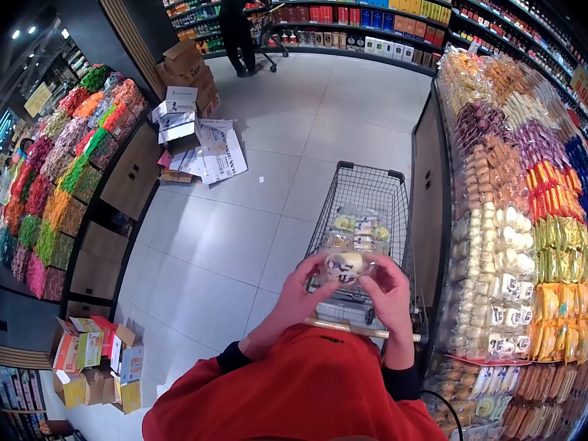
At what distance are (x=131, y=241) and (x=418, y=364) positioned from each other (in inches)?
99.47

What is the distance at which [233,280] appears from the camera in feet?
5.538

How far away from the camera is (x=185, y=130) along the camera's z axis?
1.969 meters

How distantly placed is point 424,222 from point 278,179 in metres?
1.272

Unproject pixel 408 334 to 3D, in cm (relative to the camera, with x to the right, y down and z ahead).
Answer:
(20.9, 20.6, 33.8)

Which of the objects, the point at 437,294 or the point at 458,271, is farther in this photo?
the point at 437,294

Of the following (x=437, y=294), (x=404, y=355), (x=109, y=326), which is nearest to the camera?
(x=404, y=355)

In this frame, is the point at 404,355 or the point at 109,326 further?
the point at 109,326

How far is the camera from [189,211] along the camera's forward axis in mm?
1954

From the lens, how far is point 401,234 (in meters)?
1.036

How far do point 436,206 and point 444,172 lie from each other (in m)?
0.211

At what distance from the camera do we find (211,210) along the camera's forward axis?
76.24 inches

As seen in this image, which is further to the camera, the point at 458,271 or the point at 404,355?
the point at 458,271

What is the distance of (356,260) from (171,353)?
1889mm

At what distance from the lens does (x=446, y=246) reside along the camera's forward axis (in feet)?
3.042

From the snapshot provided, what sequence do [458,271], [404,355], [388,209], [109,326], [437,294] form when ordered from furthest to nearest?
[109,326] → [388,209] → [437,294] → [458,271] → [404,355]

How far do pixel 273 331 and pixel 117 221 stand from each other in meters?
2.399

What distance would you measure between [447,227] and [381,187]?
44.7 centimetres

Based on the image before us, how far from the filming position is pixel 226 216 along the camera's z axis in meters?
1.904

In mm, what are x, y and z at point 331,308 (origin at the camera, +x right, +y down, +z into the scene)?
(265, 629, 1519)

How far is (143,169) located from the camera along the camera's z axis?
1.905 m

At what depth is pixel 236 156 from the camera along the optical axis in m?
2.096

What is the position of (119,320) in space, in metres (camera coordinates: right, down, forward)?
(-1.734, 0.971, 1.587)
